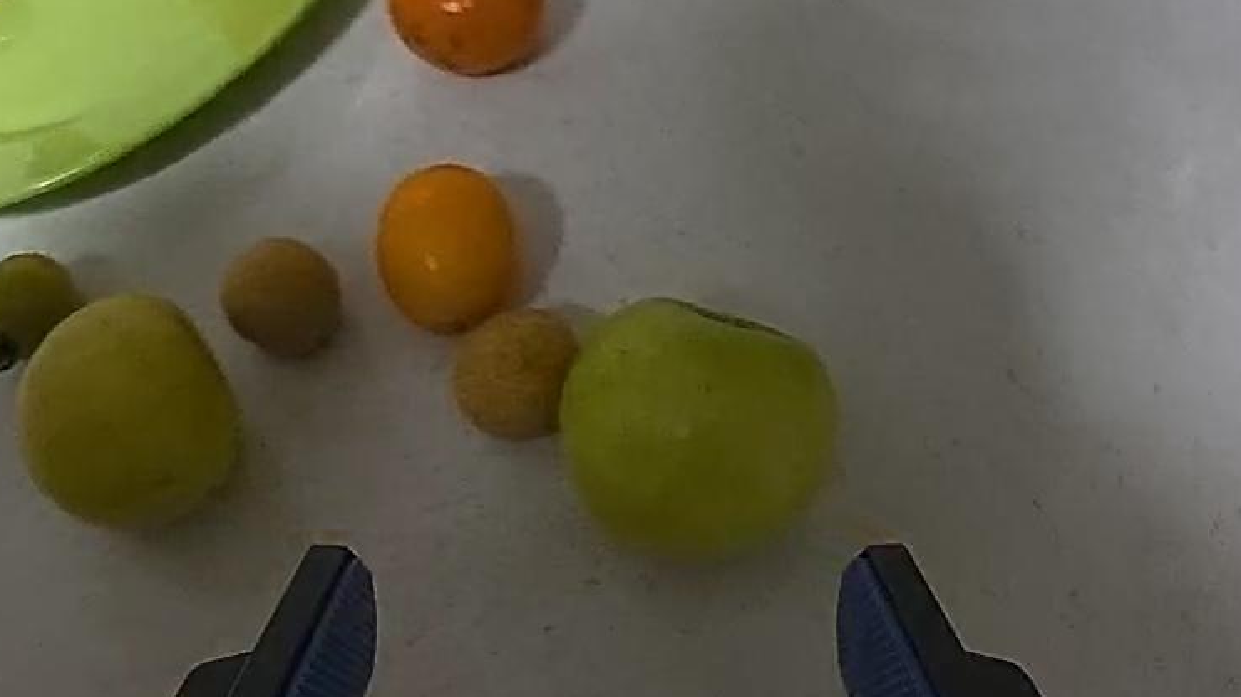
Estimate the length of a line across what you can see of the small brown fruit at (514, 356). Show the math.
Real size ~ 2.7 cm
Endpoints: (492, 436), (528, 308)
Apparent size = sqrt((528 - 492)**2 + (436 - 308)**2) = 133 px
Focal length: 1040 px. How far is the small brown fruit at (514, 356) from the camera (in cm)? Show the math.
Depth = focal length * real size / apparent size = 1040 * 2.7 / 133 = 21.1 cm
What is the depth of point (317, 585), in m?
0.107
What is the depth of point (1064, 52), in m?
0.267
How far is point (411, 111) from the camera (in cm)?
27.7
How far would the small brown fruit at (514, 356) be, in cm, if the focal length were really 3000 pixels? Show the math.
Depth = focal length * real size / apparent size = 3000 * 2.7 / 133 = 60.9 cm
